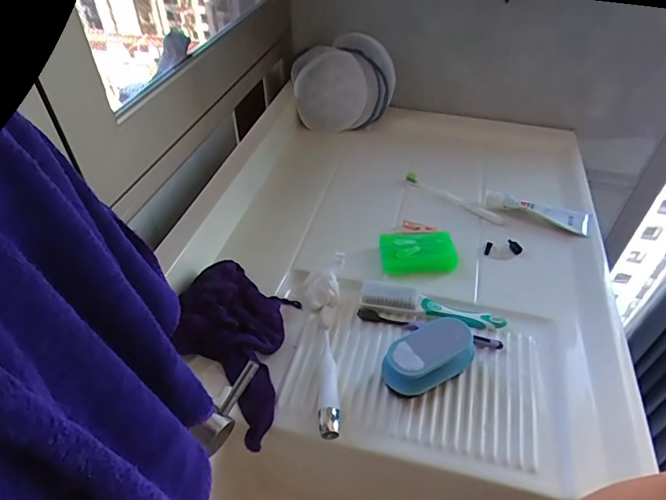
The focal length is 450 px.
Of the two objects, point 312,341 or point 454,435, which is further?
point 312,341

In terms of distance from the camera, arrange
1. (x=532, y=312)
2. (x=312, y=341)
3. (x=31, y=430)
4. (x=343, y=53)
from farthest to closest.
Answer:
1. (x=343, y=53)
2. (x=532, y=312)
3. (x=312, y=341)
4. (x=31, y=430)

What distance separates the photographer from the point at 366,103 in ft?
2.908

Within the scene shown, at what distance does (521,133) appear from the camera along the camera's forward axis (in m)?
0.918

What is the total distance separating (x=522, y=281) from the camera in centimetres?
70.3

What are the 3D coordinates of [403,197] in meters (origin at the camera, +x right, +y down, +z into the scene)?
(0.126, -0.094, 0.806)

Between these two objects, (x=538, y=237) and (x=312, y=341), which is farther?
(x=538, y=237)

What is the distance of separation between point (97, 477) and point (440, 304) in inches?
20.34

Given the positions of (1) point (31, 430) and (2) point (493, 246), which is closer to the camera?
(1) point (31, 430)

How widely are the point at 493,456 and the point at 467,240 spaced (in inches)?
12.51

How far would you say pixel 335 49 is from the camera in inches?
33.55

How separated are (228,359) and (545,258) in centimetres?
48.8

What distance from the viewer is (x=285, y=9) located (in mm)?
881

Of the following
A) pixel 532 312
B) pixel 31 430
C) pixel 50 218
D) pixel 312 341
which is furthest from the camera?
pixel 532 312

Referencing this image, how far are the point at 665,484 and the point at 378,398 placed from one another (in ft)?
0.893

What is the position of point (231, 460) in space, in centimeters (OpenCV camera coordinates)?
(-13.8, 28.5, 60.8)

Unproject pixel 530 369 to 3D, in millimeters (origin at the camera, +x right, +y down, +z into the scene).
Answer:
(237, 144, 538)

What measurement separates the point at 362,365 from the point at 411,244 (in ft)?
0.625

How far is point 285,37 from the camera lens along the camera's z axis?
0.940 meters

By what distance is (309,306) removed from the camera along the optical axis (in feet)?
1.992

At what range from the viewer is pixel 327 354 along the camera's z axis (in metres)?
0.550

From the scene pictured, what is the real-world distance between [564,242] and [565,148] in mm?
298

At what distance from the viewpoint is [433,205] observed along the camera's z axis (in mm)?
775
